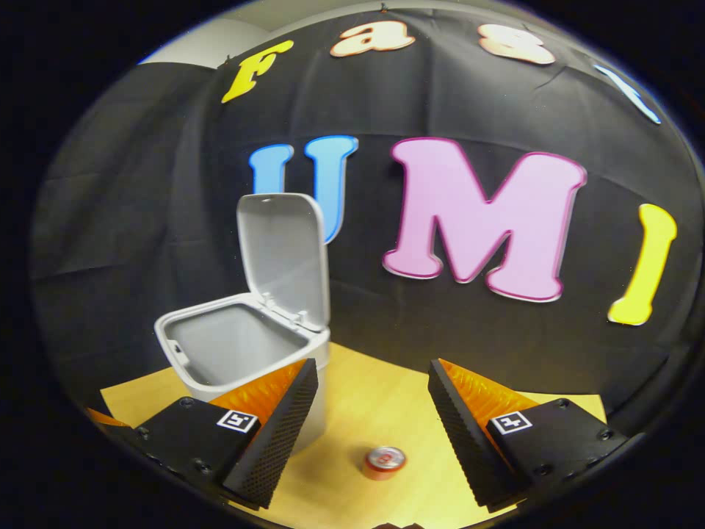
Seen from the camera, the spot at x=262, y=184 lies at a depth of 537 mm.
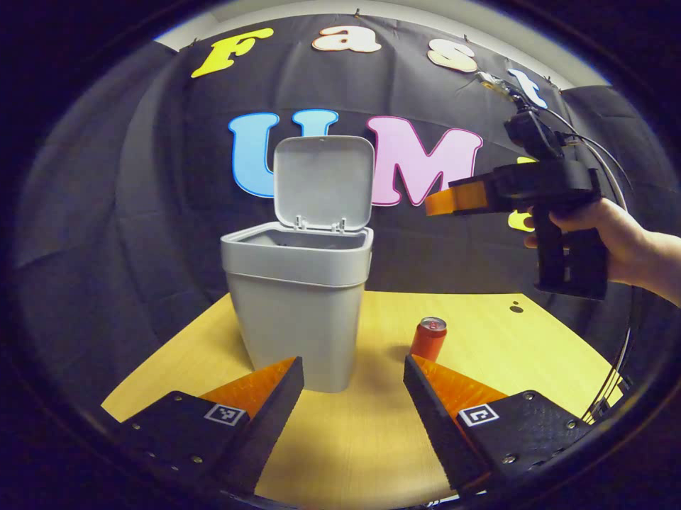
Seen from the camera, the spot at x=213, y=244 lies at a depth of 697 mm.
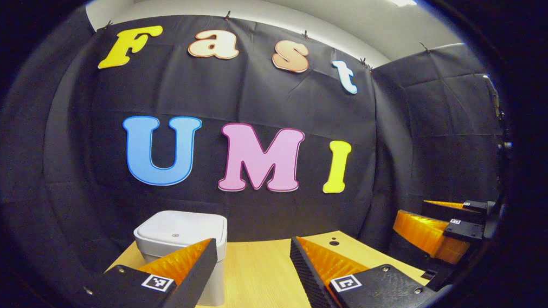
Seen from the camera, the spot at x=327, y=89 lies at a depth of 822 mm.
